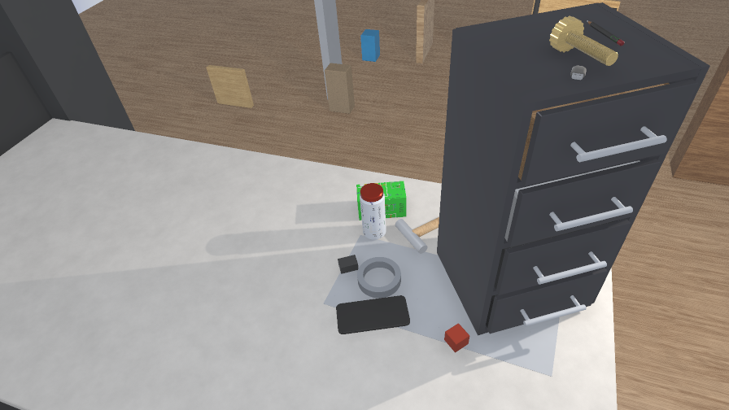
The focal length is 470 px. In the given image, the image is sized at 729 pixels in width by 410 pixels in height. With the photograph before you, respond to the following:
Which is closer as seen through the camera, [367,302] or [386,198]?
[367,302]

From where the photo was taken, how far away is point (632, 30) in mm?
739

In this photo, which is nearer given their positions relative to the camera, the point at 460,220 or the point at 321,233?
the point at 460,220

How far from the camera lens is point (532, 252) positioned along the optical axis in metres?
0.827

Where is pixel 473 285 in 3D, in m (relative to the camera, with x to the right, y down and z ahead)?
(0.224, 0.166, 0.963)

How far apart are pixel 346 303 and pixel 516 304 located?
37.4 centimetres

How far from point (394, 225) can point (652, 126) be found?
0.687 m

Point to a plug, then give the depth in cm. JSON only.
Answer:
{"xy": [578, 72], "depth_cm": 64.3}

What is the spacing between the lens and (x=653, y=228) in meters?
2.397

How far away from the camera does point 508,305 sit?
3.062ft

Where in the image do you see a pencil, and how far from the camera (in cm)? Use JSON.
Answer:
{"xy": [606, 33], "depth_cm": 72.5}

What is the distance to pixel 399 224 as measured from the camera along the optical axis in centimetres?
122.7

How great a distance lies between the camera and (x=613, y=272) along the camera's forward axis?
2219 mm

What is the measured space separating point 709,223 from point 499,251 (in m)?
2.201

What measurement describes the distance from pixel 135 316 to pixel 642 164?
108.9 centimetres

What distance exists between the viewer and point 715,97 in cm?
229.1

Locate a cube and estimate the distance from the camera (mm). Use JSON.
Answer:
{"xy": [456, 338], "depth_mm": 970}

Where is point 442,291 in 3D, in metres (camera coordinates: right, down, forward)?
(0.181, 0.202, 1.097)

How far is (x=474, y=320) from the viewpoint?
100.7cm

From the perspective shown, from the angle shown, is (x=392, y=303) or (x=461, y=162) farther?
(x=392, y=303)
